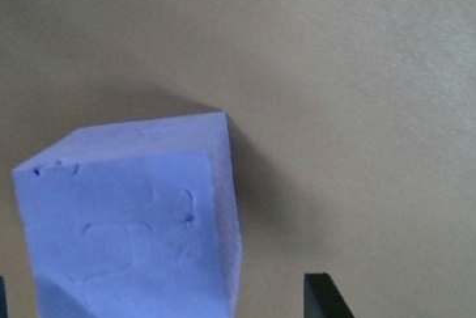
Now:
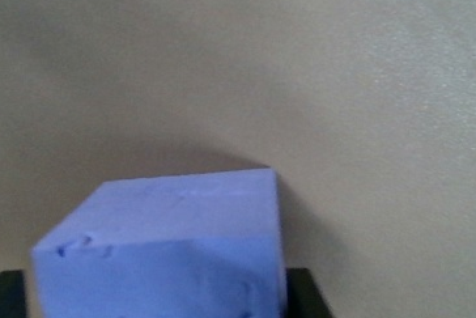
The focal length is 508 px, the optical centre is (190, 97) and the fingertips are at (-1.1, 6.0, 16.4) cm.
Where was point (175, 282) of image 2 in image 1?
[131, 193]
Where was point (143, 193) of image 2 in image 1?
[110, 132]
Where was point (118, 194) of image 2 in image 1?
[89, 134]
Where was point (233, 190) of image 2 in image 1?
[186, 126]
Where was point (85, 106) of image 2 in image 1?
[59, 60]
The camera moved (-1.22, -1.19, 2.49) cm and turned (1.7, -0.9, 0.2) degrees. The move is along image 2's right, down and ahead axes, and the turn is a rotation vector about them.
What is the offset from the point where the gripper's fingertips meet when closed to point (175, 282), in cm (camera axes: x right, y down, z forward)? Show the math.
Same point in image 1: (131, 193)
Lens distortion: small
With the camera's turn undone = (131, 193) rotated by (-1.7, 0.9, -0.2) degrees = (139, 209)
Shift in y = 209 - 282 = -73 px
Pixels from centre = 209 - 97 = 112 px
Depth = (focal length * move down - pixels from centre * move ahead) / shift = (508 * (-1.19) - 112 * 2.49) / (-73) = (-604.52 - 278.88) / (-73) = -883.4 / (-73) = 12.1 cm
Right of the camera = (x - centre x) * depth / focal length = (175 - 190) * 12.1 / 508 = -0.4 cm
Down from the camera = (y - centre y) * depth / focal length = (282 - 97) * 12.1 / 508 = 4.4 cm
From the fingertips = (right, down, depth) - fingertips = (-0.4, 4.4, 12.1) - (-1.1, 6.0, 16.4) = (0.7, -1.6, -4.3) cm
Would the fingertips close on that exact spot? no
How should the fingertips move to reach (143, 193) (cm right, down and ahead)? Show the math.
Same point in image 1: (110, 132)
Lens distortion: small
With the camera's turn undone = (110, 132) rotated by (-1.7, 0.9, -0.2) degrees = (118, 147)
Shift in y = 147 - 193 = -46 px
Pixels from centre = 147 - 97 = 50 px
Depth = (focal length * move down - pixels from centre * move ahead) / shift = (508 * (-1.19) - 50 * 2.49) / (-46) = (-604.52 - 124.5) / (-46) = -729.02 / (-46) = 15.8 cm
Right of the camera = (x - centre x) * depth / focal length = (143 - 190) * 15.8 / 508 = -1.5 cm
Down from the camera = (y - centre y) * depth / focal length = (193 - 97) * 15.8 / 508 = 3.0 cm
From the fingertips = (right, down, depth) - fingertips = (-1.5, 3.0, 15.8) - (-1.1, 6.0, 16.4) = (-0.4, -3.0, -0.6) cm
Would the fingertips close on that exact spot? no
